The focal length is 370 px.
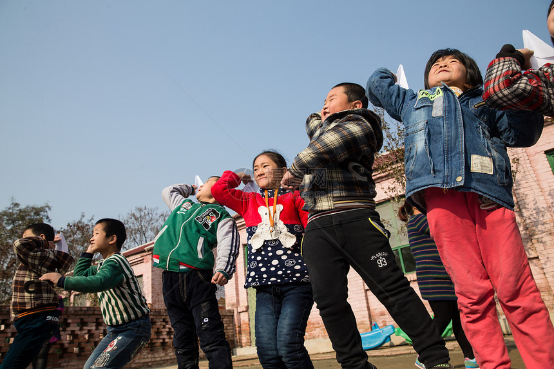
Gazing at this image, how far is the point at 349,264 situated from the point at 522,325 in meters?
0.88

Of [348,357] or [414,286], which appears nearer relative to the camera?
[348,357]

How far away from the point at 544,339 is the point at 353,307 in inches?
313

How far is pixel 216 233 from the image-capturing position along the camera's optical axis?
140 inches

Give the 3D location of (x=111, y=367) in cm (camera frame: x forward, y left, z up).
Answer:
(287, 129, -142)

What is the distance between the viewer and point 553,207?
295 inches

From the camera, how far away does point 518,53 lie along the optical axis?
2.12 metres

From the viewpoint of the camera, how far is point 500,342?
181cm

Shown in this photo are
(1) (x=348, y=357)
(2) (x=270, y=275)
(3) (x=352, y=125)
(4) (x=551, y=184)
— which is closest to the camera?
(1) (x=348, y=357)

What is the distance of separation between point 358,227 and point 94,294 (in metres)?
16.9

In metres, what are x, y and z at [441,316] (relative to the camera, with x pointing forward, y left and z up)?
(3.59, -1.60, -1.29)

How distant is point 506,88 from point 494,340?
129cm

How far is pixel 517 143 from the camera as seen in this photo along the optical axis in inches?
87.7

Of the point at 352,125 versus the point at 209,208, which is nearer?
the point at 352,125

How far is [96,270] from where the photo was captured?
364cm

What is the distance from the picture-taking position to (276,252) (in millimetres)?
2861

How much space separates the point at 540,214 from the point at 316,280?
297 inches

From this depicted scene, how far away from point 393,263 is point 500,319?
6553 mm

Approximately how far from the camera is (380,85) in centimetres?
266

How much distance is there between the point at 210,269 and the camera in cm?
336

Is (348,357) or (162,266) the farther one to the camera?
(162,266)

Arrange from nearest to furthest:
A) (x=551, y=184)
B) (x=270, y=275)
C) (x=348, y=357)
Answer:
(x=348, y=357), (x=270, y=275), (x=551, y=184)

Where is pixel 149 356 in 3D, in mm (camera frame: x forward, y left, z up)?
(9273, 3202, -4329)
